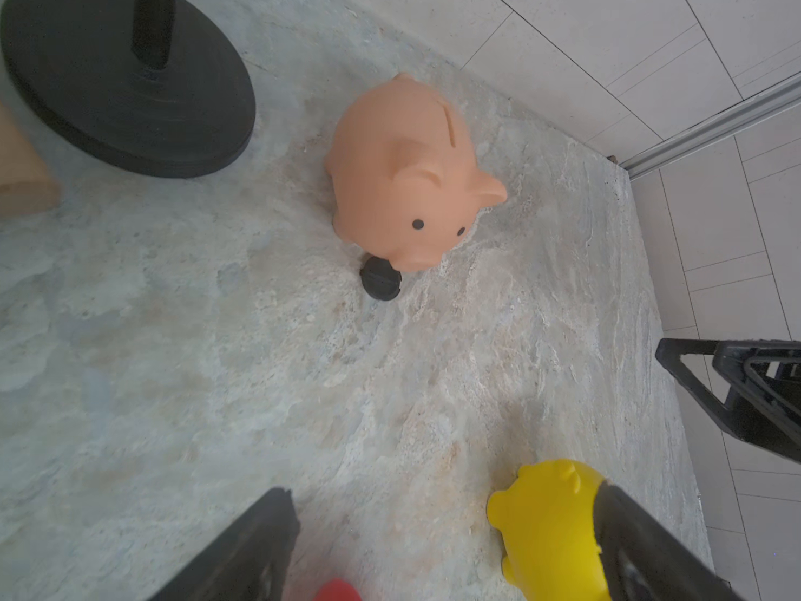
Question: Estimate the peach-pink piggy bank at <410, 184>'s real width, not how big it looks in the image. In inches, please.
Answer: The span of the peach-pink piggy bank at <410, 184> from edge to edge is 4.4 in.

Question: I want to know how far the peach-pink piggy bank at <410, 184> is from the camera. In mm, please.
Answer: The peach-pink piggy bank at <410, 184> is at a depth of 209 mm.

